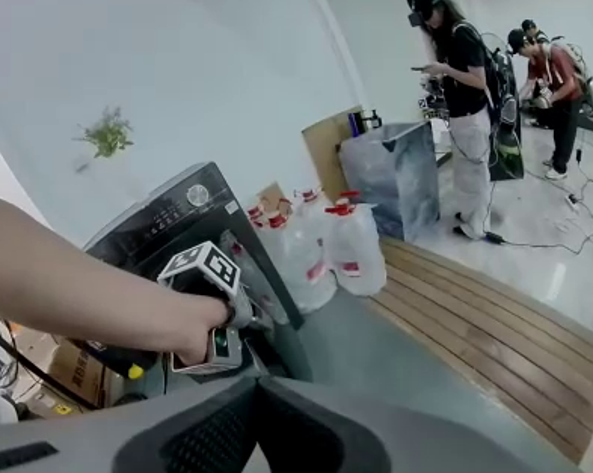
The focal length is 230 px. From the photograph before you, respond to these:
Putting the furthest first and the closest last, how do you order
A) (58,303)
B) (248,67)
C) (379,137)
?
(379,137)
(248,67)
(58,303)

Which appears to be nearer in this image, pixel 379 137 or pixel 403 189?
pixel 403 189

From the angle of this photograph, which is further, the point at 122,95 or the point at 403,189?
the point at 403,189

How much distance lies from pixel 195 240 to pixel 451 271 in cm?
135.5

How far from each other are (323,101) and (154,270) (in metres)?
1.625

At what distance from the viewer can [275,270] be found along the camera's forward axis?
88.0 centimetres

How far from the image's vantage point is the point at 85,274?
5.60 inches

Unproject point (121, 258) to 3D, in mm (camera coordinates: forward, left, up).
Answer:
(567, 526, -53)

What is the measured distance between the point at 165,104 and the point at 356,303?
150.3 cm

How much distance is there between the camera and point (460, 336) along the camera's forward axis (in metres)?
0.851

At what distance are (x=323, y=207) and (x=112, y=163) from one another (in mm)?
1044

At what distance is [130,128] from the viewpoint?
668 millimetres

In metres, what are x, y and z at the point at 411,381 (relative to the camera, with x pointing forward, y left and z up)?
(0.696, -0.431, -0.501)

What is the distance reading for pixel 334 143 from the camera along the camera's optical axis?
68.07 inches

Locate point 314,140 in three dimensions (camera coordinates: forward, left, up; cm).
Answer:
(165.6, -14.2, 69.8)

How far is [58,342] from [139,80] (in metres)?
1.682

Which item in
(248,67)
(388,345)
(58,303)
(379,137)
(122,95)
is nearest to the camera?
(58,303)

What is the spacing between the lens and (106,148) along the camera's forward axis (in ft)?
2.078

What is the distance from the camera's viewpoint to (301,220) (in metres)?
1.061

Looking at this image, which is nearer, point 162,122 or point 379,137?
point 162,122

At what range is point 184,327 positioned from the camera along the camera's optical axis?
200mm

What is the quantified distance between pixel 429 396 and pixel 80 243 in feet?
6.082

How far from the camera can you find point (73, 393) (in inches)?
23.85
